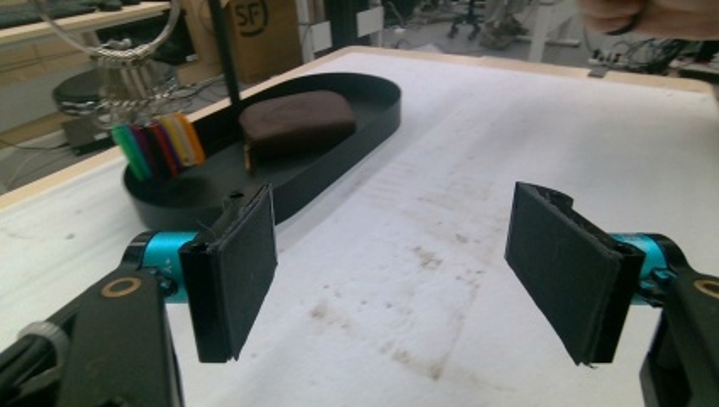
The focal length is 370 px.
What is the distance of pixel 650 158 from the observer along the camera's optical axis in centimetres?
31.8

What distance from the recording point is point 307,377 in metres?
0.172

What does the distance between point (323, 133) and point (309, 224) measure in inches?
4.64

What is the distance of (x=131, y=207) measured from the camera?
11.63 inches

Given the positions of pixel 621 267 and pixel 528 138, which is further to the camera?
pixel 528 138

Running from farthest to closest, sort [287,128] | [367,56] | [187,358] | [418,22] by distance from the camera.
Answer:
[418,22] → [367,56] → [287,128] → [187,358]

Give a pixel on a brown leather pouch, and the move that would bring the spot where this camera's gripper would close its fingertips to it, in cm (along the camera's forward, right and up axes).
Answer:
(295, 122), offset (23.3, -6.9, 8.1)

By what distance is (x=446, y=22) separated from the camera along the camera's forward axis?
11.851 ft

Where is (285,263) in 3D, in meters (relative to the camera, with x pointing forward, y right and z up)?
(0.234, -0.046, -0.039)

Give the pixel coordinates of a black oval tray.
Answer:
[373,105]

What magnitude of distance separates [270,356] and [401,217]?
13.1cm

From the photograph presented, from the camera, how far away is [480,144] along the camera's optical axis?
1.152 ft

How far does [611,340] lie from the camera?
0.239 feet

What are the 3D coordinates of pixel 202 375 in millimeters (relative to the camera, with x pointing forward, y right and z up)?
(174, -74, -83)

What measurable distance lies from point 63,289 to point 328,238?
0.547 ft

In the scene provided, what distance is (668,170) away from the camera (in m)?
0.302

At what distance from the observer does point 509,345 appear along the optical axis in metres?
0.180

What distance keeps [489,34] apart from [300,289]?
3.333 meters

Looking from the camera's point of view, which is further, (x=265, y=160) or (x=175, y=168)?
(x=265, y=160)
